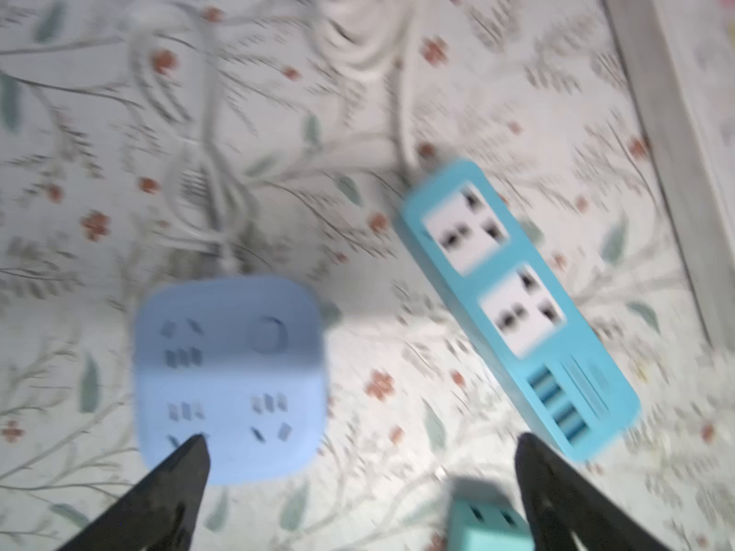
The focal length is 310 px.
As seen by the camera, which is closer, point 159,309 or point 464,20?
point 159,309

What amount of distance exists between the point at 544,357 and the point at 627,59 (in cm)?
18.5

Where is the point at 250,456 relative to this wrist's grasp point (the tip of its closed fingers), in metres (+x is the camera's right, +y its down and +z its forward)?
(-0.057, 0.035, 0.062)

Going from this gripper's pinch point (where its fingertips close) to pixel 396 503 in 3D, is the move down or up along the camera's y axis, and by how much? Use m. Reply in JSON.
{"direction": "down", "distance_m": 0.078}

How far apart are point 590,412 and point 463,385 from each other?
0.064 metres

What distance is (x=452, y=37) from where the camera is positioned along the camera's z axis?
0.658 ft

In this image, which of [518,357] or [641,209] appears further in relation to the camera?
[641,209]

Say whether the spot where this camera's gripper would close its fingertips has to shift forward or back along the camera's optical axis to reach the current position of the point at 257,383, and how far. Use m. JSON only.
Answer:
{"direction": "forward", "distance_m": 0.064}

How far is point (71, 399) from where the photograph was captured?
18.3cm

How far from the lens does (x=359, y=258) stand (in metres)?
0.192

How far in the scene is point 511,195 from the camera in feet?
0.648

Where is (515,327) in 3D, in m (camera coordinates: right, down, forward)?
(0.077, 0.026, 0.164)

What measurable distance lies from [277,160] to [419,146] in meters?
0.090

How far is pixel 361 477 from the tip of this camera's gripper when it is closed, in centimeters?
11.2

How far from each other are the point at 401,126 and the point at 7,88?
24.9 centimetres

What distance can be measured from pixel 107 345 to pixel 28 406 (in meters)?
0.057

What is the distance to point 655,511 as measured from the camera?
7.57 inches

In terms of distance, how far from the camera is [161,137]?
0.191 metres

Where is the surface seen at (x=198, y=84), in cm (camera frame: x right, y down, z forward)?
(-10.8, -11.3, 19.3)

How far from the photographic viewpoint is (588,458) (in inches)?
6.39

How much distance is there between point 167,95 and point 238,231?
9.3 cm

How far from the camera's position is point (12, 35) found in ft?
0.625

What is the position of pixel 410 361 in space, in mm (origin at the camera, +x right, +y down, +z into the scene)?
(26, 49, 191)

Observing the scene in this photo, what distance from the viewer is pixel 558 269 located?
197 millimetres

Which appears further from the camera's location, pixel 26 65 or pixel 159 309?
pixel 26 65
